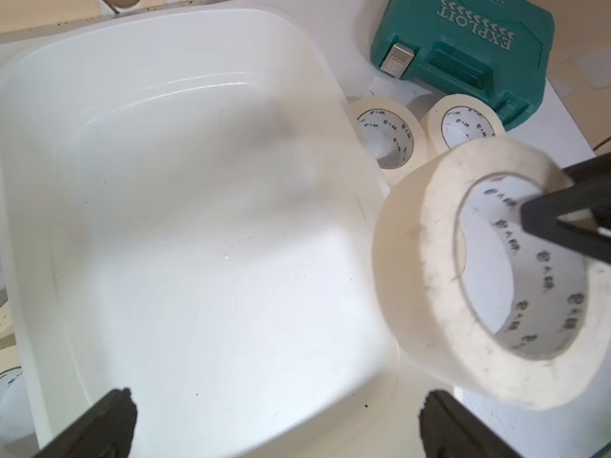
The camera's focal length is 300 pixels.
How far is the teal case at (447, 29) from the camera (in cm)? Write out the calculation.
Real size ≈ 23.5 cm
Edges: (389, 2), (545, 77)
Size in pixels = √((545 - 389)² + (77 - 2)²) = 173 px
Distance = focal length × real size / size in pixels = 300 × 23.5 / 173 = 40.8 cm
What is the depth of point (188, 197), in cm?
35.6
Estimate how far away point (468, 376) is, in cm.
12.7
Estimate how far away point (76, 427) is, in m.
0.075
